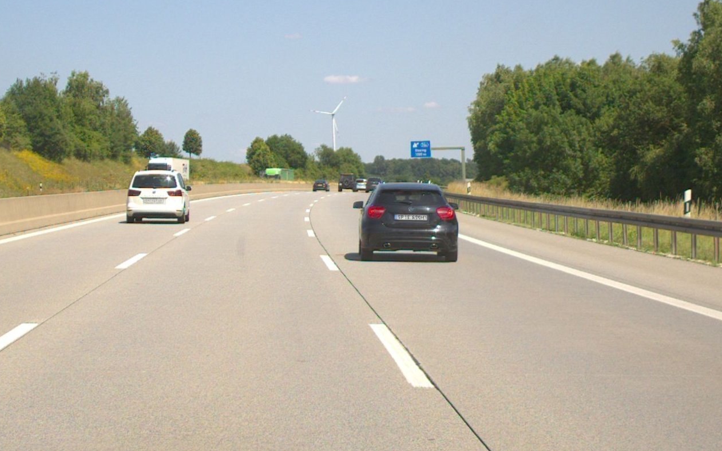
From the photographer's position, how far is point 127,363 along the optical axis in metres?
15.5

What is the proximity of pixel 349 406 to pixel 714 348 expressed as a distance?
5.63m

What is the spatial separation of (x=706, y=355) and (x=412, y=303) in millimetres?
6541

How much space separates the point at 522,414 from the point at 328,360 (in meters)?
3.56

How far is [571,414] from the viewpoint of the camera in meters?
12.5

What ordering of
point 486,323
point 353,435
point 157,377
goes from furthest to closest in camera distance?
point 486,323
point 157,377
point 353,435

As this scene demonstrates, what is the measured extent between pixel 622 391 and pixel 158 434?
3903 millimetres

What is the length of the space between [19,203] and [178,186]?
10828 millimetres

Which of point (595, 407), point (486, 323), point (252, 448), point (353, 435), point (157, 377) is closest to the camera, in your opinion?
point (252, 448)

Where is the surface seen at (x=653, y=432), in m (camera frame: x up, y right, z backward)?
(-1.22, 1.73, -11.74)

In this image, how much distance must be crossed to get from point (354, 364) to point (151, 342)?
263 centimetres

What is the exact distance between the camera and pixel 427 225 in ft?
111

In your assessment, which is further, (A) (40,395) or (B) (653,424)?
(A) (40,395)

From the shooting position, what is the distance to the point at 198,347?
55.9 ft

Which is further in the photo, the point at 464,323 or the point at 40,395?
the point at 464,323

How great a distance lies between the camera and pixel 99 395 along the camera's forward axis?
13450 millimetres

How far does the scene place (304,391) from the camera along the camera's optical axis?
44.8 feet

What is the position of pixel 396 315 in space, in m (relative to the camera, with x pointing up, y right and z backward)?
(-0.96, 0.38, -21.17)

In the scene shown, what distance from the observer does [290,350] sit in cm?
1687

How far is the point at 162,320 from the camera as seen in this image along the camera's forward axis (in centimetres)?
1996

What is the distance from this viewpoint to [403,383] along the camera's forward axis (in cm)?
1431

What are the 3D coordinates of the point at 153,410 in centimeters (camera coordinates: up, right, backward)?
(-117, -132, -1246)
